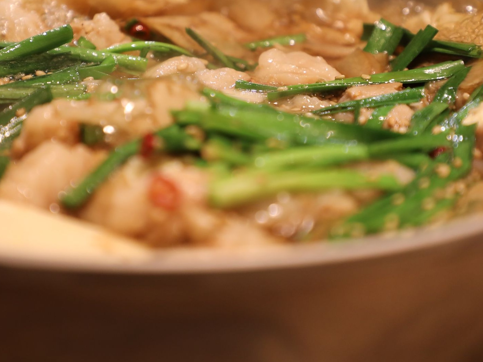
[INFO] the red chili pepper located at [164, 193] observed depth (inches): 7.6
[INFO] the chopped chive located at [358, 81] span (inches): 2.7
